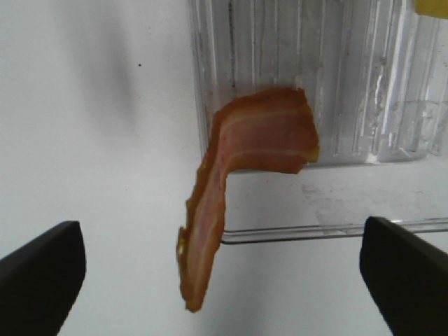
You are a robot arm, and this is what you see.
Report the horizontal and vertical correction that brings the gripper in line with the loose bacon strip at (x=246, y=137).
For the TCP to aim directly at the loose bacon strip at (x=246, y=137), the required in-plane correction is 1.3 centimeters right and 1.7 centimeters up.
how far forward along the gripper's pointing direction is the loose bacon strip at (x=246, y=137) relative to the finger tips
The remaining forward travel before the fingers are even with the loose bacon strip at (x=246, y=137) is 6.7 centimeters.
